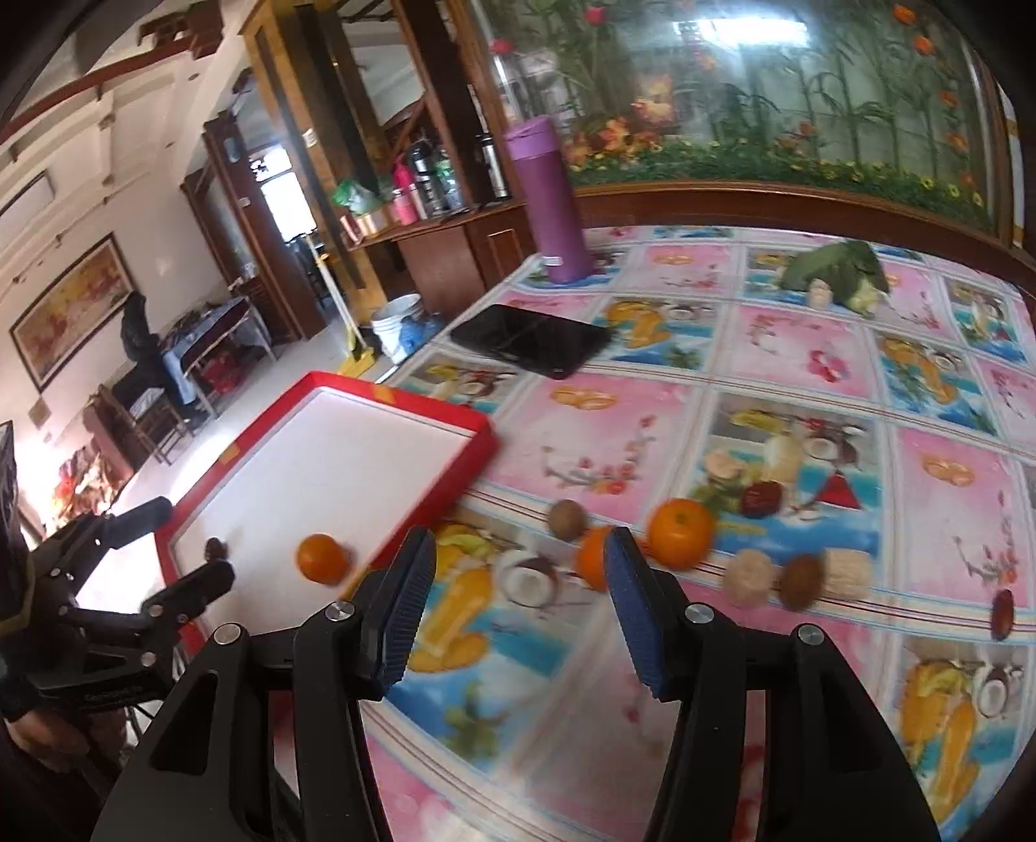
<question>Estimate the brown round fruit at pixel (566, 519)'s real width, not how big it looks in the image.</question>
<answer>0.8 inches.</answer>
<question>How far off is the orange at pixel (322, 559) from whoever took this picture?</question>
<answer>8.5 inches.</answer>
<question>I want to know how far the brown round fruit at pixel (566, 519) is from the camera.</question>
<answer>8.1 inches.</answer>
